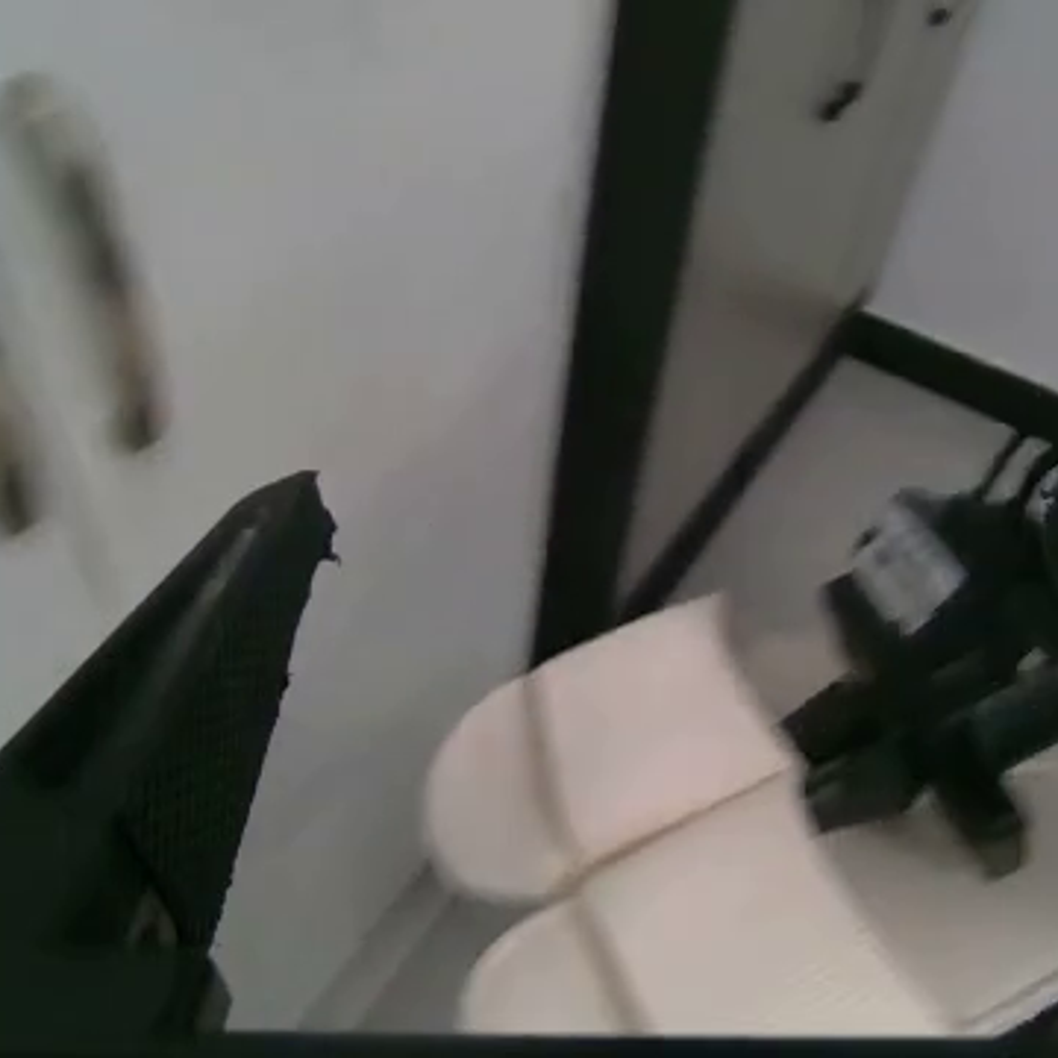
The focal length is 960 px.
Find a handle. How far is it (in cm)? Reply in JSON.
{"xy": [51, 133], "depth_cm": 25.0}
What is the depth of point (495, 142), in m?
0.44
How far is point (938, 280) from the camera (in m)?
1.56
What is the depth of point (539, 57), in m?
0.43
